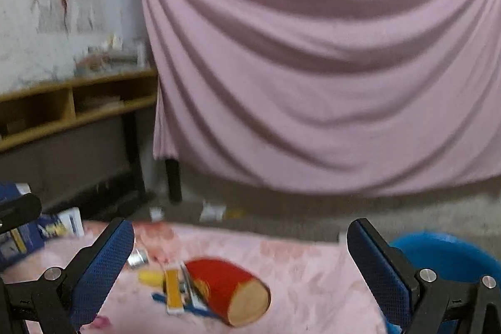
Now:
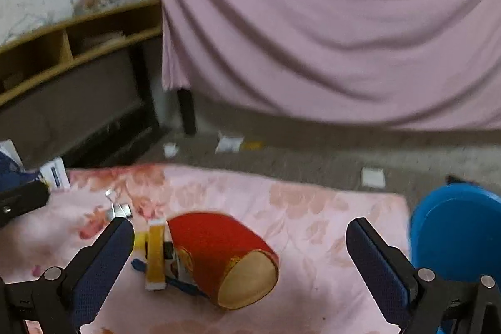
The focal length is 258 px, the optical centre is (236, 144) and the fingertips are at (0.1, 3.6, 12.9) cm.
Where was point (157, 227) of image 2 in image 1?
[172, 270]
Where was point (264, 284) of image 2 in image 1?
[260, 307]
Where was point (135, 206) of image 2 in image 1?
[150, 253]
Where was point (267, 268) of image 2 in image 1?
[262, 294]
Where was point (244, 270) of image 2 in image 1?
[246, 295]
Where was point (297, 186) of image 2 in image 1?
[281, 241]
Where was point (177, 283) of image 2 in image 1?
[192, 309]
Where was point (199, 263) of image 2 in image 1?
[213, 290]
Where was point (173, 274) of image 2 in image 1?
[187, 303]
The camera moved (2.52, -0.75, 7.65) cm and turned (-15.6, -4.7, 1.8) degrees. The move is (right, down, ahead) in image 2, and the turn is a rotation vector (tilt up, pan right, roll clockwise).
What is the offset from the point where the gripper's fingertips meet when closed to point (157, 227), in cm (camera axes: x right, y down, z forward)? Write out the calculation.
Same point in image 1: (172, 270)
Lens distortion: large, but it mostly cancels out here
Corrected for the turn = (172, 270) rotated by (15.6, 4.7, -1.8) degrees = (201, 192)
Shift in x = 201 − 157 = 44 px
Pixels from centre = 201 − 236 = -35 px
Depth = (focal length × move right − pixels from centre × move ahead) / shift = (258 × 2.52 − (-35) × 7.65) / 44 = (650.16 − (-267.75)) / 44 = 917.91 / 44 = 20.9 cm
Right of the camera ≈ -6.9 cm
Down from the camera ≈ 7.2 cm
Offset = (right, down, depth) − fingertips = (-6.9, 7.2, 20.9) − (0.1, 3.6, 12.9) = (-7.0, 3.6, 8.0) cm
Between the fingers? no
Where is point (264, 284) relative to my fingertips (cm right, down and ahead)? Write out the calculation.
Same point in image 1: (260, 307)
Lens distortion: too large to triangulate
Depth ≈ 15.3 cm
Right of the camera ≈ 1.8 cm
Down from the camera ≈ 9.3 cm
Offset = (right, down, depth) − fingertips = (1.8, 9.3, 15.3) − (0.1, 3.6, 12.9) = (1.7, 5.7, 2.4) cm
Between the fingers? no
